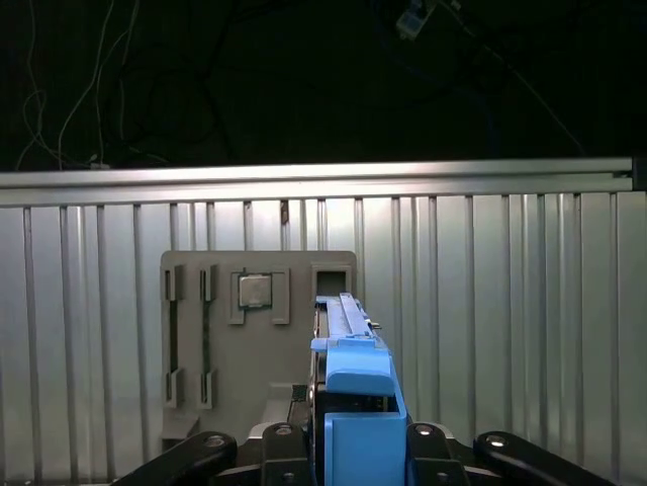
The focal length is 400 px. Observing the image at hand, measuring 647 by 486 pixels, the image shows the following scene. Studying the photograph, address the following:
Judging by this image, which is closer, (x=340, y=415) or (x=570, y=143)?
(x=340, y=415)

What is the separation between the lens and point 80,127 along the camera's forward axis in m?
1.193

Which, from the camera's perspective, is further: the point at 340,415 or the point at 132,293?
the point at 132,293

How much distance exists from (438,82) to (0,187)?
1.116 metres

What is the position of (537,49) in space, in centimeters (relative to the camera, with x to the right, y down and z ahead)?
(65.4, -60.9, 120.8)

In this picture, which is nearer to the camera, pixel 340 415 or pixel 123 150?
pixel 340 415

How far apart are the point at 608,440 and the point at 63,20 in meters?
1.669

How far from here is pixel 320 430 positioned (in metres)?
0.112

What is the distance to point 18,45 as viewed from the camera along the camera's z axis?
49.62 inches

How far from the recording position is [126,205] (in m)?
0.430

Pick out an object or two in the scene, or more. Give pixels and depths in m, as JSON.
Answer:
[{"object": "processor chip", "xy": [254, 290], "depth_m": 0.416}, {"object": "grey fixture plate", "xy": [258, 345], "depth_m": 0.425}, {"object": "ribbed metal table", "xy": [505, 335], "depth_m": 0.436}, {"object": "disk", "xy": [349, 370], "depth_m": 0.108}]

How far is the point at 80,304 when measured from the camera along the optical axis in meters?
0.431

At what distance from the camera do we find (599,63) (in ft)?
3.969

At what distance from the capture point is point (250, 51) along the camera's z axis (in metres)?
1.188

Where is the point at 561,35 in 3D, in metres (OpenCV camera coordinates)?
(0.729, -0.650, 1.209)

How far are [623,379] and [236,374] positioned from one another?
0.426 metres

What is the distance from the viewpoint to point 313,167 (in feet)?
1.412

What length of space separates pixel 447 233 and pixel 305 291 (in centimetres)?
16.5
